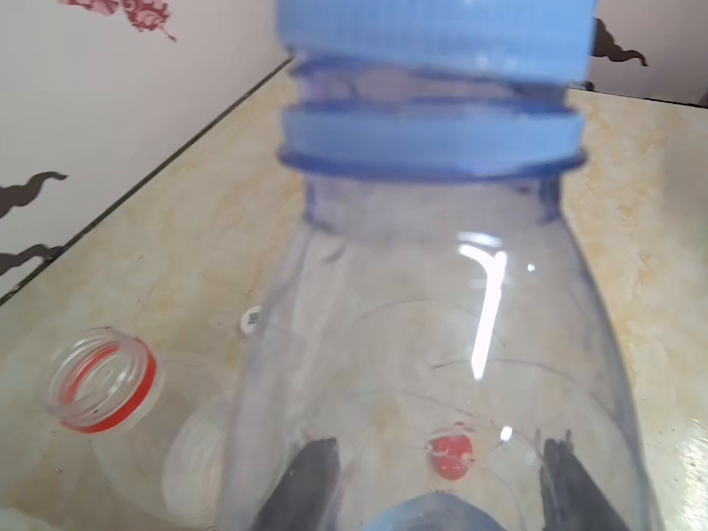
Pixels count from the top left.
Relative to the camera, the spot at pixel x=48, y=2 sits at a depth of 20.8 in.
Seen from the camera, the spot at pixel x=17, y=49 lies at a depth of 20.6 in.
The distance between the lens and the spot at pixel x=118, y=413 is 6.5 in.
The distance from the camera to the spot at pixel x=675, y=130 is 18.7 in.
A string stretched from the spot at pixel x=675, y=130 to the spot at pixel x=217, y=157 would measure 25.0 in.
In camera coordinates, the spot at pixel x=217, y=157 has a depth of 24.9 in.
